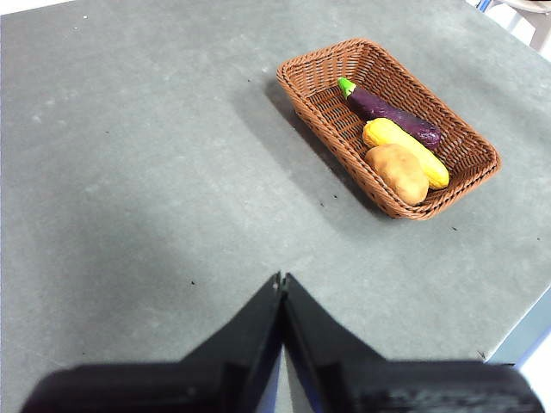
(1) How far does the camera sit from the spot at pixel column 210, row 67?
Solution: 61.6 centimeters
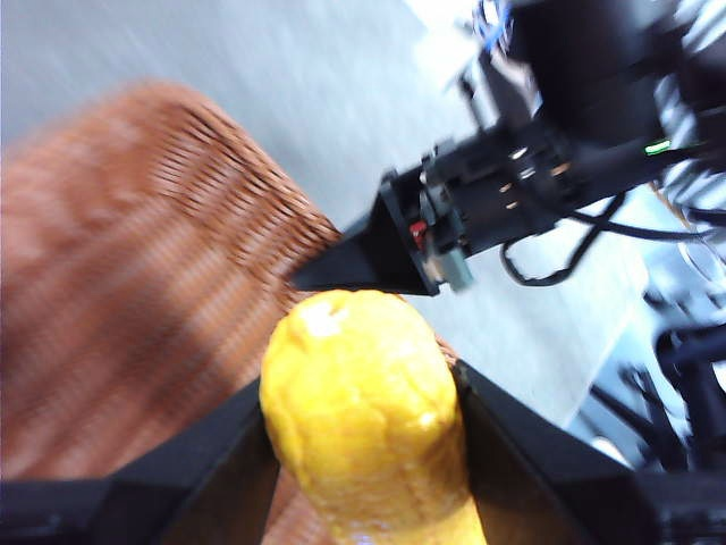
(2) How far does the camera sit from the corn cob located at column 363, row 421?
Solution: 12.3 centimeters
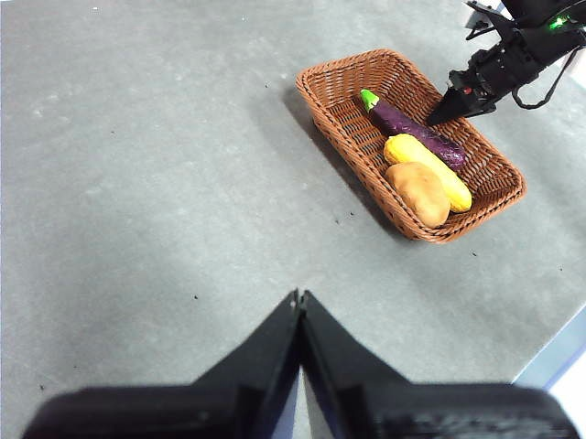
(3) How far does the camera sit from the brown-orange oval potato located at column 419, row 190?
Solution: 47.6 centimeters
